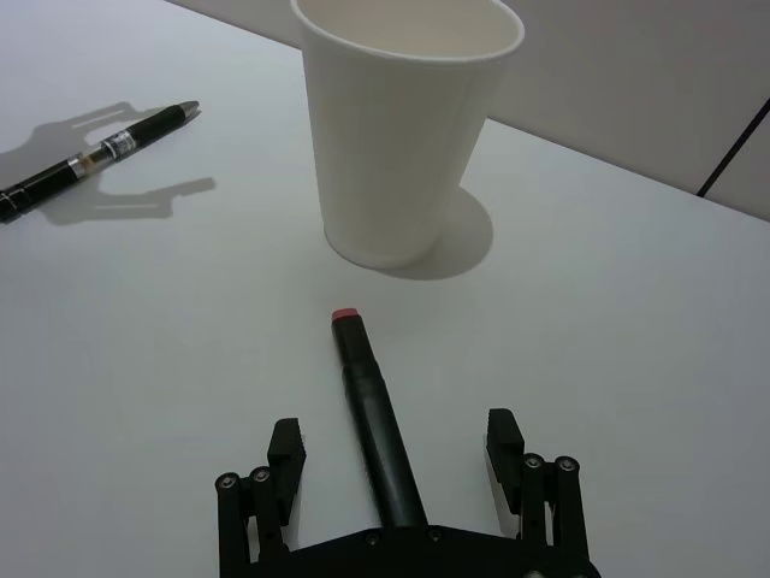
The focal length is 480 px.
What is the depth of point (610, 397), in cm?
22.7
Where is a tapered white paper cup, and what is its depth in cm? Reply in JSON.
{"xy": [402, 134], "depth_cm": 18.7}
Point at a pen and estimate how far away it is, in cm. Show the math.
Pixel: (367, 384)
Edge pixels: (353, 426), (394, 413)
Apparent span = sqrt((394 - 353)^2 + (426 - 413)^2) = 43 px
Actual span: about 1.7 cm
Depth = focal length * actual span / apparent span = 480 * 1.7 / 43 = 19.0 cm
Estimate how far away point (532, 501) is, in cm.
14.1
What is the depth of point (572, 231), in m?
0.30
